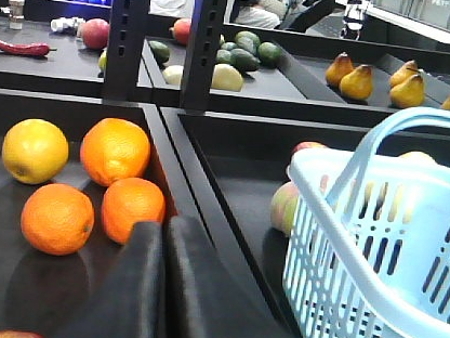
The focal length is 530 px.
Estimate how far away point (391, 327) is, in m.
0.353
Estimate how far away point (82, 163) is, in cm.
72.4
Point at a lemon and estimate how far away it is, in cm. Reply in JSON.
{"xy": [34, 146], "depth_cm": 66.9}
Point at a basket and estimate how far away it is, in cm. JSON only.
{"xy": [405, 269], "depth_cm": 59.6}
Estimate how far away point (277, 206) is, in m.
0.682
